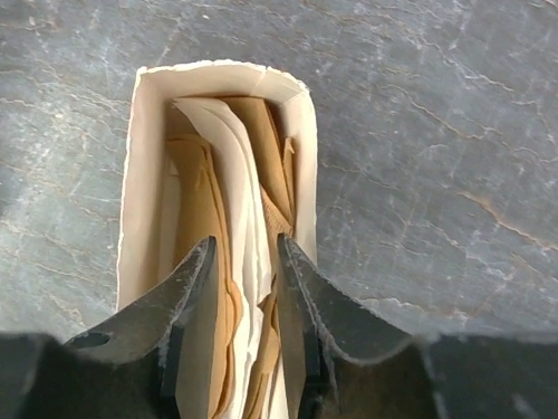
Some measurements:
[request] Length of the straight line joining the spot at pixel <302, 181> and the spot at pixel <453, 179>? Use cm.
[reply] 15.8 cm
[request] How far is the spot at pixel <556, 84> from the spot at pixel <193, 43>? Use cm.
[reply] 21.6 cm
[request] What is the distance between the spot at pixel <190, 9> and the spot at pixel <346, 267>, measured point to point? Use cm.
[reply] 17.4 cm
[request] Give the depth of the spot at pixel <190, 9> relative to the camera. Use cm.
[reply] 26.1 cm
[request] Verify: the spot at pixel <302, 181> has smaller depth from the camera than the spot at pixel <453, 83>.
[reply] yes
[request] Estimate depth: the spot at pixel <346, 267>. Use cm.
[reply] 29.3 cm
